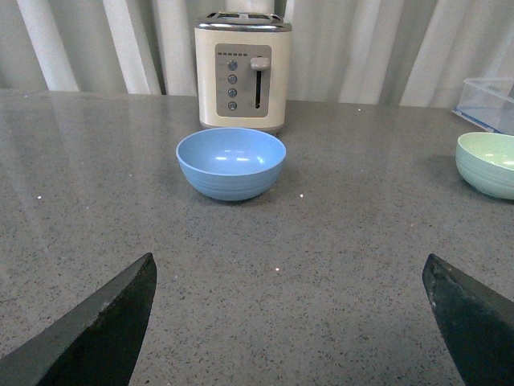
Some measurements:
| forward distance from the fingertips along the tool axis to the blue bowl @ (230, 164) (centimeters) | 34.5 |
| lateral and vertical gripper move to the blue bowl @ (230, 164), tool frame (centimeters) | 4.5 left; 12.0 down |
